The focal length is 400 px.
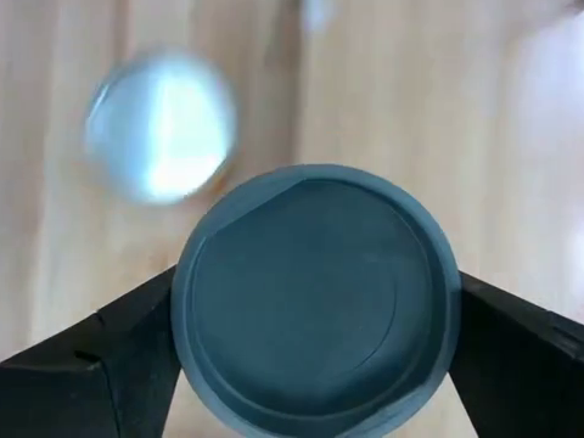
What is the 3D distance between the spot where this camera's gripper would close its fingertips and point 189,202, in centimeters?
18.9

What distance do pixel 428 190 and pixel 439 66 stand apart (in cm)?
9.8

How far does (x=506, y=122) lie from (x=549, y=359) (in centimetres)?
30.0

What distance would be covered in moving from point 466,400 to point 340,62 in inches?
10.33

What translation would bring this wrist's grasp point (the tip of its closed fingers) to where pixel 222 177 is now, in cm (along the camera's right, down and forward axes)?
(-5.7, -4.8, 17.3)

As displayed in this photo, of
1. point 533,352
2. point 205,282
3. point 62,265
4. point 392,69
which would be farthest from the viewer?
point 392,69

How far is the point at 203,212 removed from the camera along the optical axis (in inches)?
10.98

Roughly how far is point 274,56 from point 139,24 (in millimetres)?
98

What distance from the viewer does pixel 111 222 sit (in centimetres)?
26.9

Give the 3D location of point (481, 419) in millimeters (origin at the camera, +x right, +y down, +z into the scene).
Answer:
(40, 42, 84)

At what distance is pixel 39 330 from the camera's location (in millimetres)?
259

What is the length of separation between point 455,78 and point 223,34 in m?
0.181

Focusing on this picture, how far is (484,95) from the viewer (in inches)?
12.41

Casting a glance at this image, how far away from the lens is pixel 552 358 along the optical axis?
6.4cm

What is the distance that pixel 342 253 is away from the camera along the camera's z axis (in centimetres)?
9.5

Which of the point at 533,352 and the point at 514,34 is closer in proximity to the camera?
the point at 533,352

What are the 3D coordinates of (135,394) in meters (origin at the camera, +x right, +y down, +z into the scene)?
(-0.028, 0.032, 0.071)

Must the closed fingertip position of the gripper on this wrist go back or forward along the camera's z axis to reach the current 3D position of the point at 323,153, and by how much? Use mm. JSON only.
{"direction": "forward", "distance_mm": 184}

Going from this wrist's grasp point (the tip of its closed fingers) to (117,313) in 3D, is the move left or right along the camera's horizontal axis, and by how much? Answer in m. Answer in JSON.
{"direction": "left", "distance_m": 0.040}

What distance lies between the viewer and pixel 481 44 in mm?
317

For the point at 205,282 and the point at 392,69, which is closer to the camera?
the point at 205,282

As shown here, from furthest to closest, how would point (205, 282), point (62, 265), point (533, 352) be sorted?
point (62, 265) > point (205, 282) > point (533, 352)

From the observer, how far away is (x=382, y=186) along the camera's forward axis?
8.9cm

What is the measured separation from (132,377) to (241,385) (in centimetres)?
3.1

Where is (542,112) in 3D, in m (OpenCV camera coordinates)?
(0.201, -0.086, 0.323)

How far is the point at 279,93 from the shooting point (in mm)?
291
